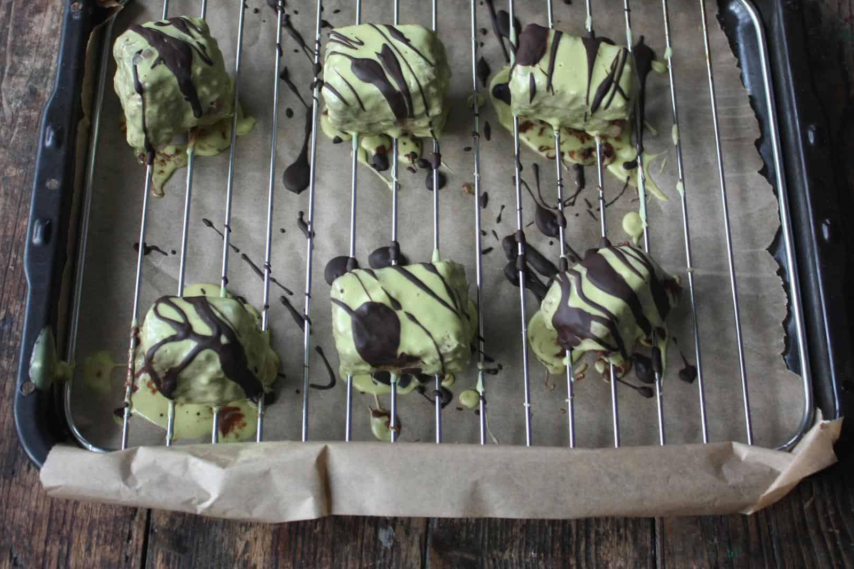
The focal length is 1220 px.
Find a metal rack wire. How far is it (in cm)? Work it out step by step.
Pixel: (476, 196)
Edges: (91, 165), (789, 227)
Apparent span = √((789 - 91)² + (227 - 165)²) = 701 px
Physical span ≈ 33.8 cm
Distance from the camera = focal length × physical span / apparent span = 1220 × 33.8 / 701 = 58.8 cm
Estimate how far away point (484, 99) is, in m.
0.584
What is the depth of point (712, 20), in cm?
59.2
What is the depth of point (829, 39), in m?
0.597
